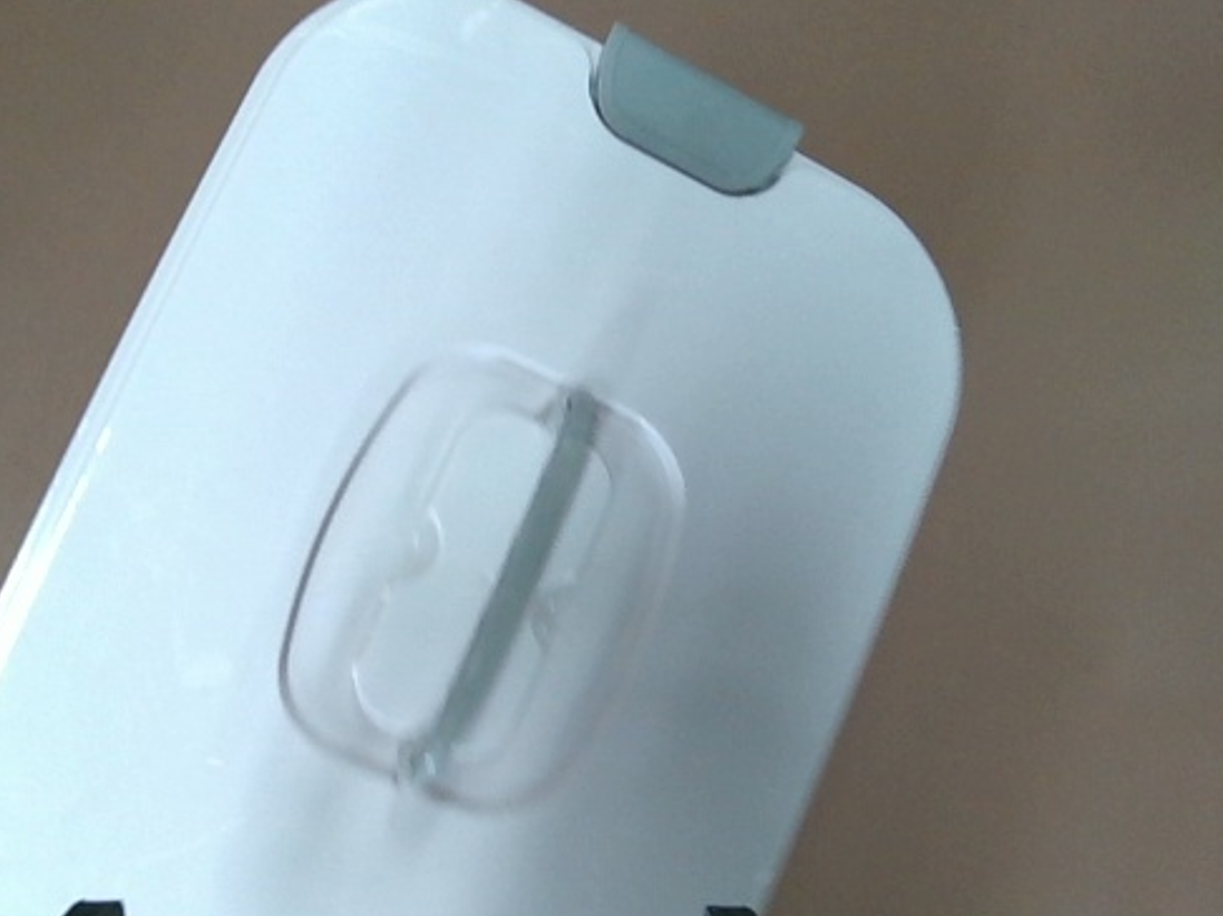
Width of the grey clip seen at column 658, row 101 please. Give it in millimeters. About 27 mm.
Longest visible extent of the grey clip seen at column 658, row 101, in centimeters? About 6.4 cm.
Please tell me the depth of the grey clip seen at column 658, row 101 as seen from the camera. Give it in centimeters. About 28.8 cm.
